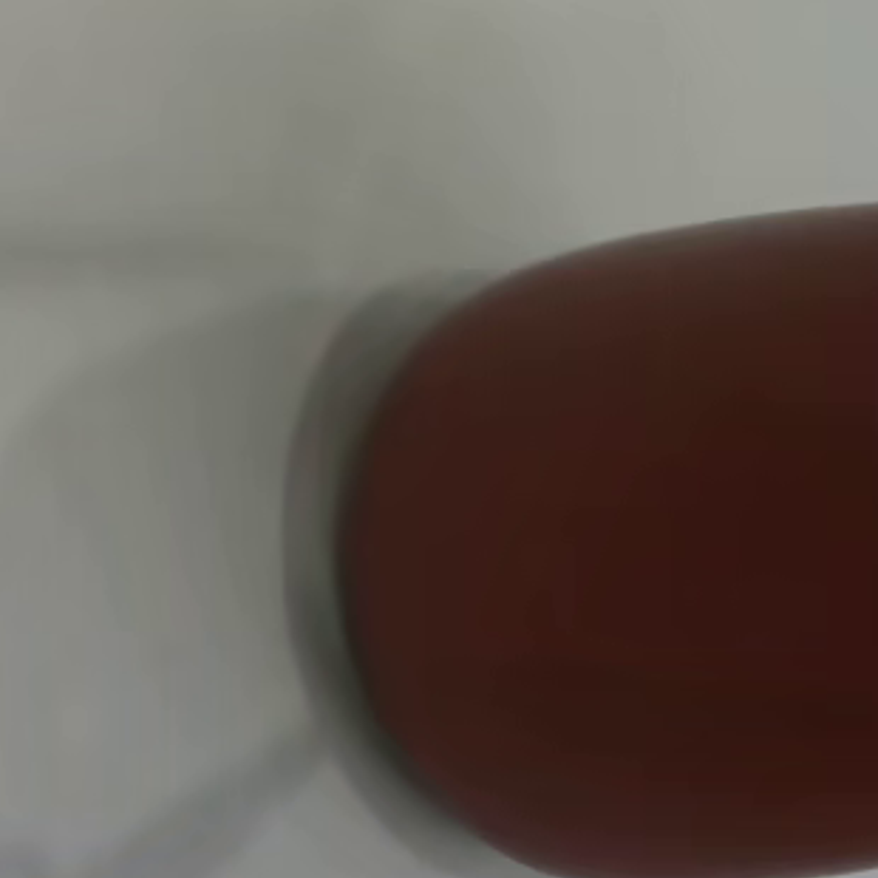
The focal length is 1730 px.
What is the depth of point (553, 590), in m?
0.217
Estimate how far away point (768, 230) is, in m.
0.233
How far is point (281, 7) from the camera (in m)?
0.251
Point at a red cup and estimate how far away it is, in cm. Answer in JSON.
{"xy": [661, 641], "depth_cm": 21.2}
